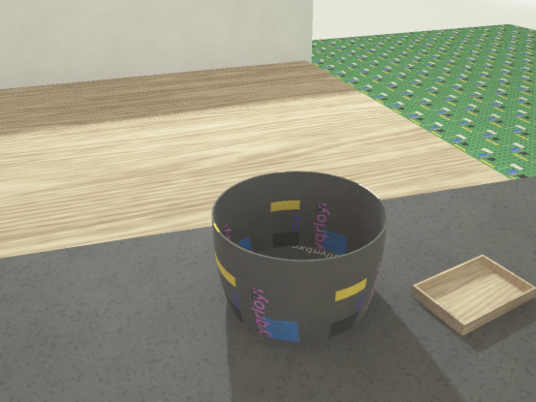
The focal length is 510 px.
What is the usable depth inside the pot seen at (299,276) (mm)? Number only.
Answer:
70
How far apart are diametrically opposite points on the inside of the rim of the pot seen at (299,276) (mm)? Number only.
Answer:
125
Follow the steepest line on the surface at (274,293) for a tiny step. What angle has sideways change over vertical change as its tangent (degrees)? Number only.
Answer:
3
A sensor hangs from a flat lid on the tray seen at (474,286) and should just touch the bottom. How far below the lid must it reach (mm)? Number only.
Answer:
8
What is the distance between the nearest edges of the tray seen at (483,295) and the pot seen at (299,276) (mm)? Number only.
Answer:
30
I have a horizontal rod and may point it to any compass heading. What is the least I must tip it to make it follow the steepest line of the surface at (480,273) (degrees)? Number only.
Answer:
0
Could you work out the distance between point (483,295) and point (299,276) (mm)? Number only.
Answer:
166
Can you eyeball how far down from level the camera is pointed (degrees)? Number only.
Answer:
29
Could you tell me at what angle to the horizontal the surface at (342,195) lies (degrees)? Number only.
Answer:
89
